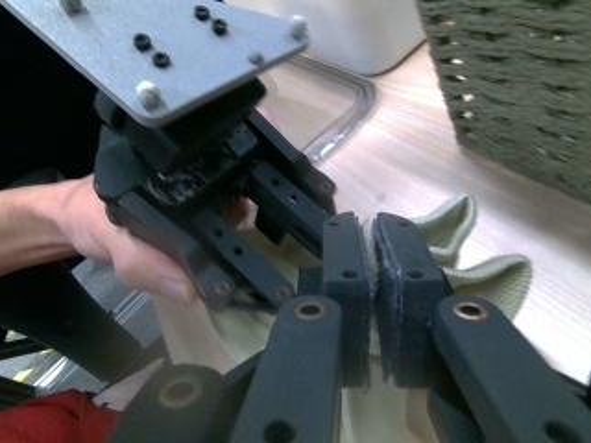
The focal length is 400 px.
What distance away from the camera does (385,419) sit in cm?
10.2

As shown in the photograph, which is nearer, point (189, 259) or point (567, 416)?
point (567, 416)

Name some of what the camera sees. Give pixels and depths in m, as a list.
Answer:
- sock (482, 272): 0.117 m

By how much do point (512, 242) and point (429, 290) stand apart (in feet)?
0.39

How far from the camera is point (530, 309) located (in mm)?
149

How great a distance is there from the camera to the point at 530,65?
0.448 feet

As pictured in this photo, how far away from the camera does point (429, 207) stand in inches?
8.00

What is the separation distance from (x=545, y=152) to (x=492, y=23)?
0.06 meters

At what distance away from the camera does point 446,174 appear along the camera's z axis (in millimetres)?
210

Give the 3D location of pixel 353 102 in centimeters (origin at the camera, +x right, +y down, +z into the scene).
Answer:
(4.3, -8.7, 29.0)

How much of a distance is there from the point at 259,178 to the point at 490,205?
110 mm

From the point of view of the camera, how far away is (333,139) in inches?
10.84

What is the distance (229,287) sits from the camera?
0.15m

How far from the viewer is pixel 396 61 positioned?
291 mm

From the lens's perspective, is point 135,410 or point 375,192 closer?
point 135,410

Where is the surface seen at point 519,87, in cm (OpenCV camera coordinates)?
(8.7, -5.2, 14.8)

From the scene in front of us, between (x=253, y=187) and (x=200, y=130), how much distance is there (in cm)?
3.8
